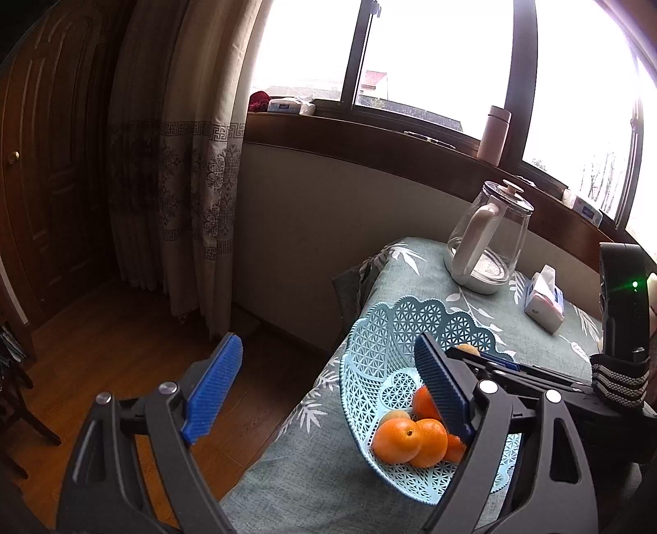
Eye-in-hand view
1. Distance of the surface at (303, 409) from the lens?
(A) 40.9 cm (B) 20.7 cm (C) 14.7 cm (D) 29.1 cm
B
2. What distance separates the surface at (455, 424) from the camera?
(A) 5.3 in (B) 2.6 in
B
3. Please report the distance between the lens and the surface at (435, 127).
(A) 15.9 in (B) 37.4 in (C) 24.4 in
C
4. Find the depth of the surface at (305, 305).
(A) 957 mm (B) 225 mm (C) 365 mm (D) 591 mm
A
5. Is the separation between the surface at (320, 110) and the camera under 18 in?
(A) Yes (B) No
B
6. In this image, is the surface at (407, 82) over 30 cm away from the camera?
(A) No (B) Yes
B
